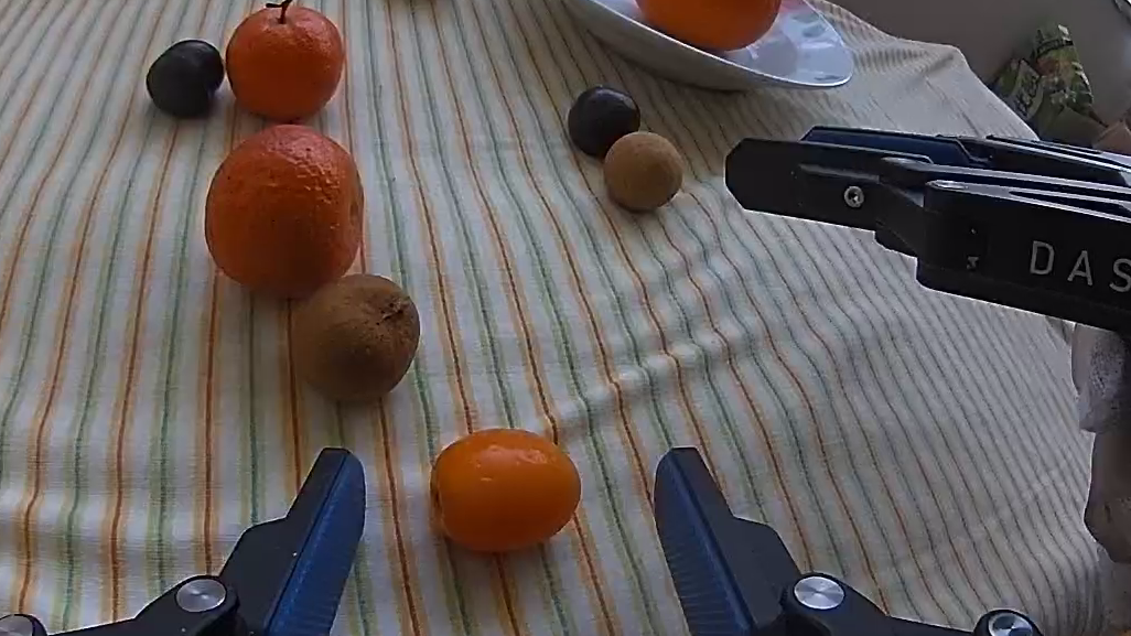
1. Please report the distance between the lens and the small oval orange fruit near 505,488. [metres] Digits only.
0.12
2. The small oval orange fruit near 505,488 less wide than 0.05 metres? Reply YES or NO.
YES
